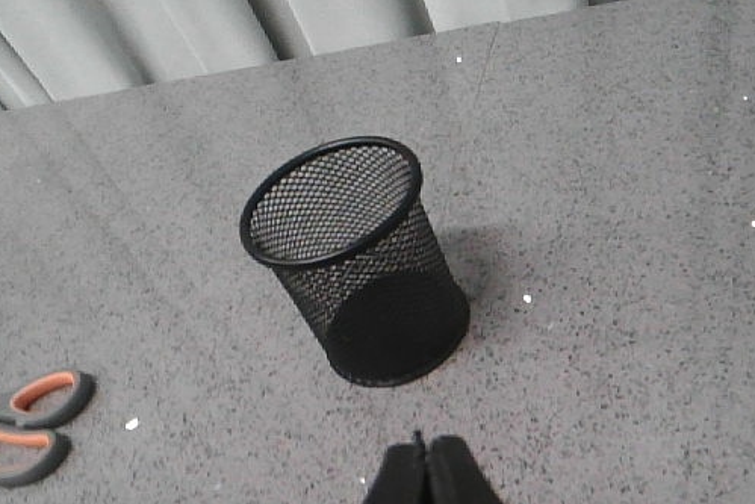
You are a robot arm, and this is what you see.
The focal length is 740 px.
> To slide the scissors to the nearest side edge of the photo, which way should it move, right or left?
left
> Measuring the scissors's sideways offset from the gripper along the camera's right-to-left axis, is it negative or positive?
positive
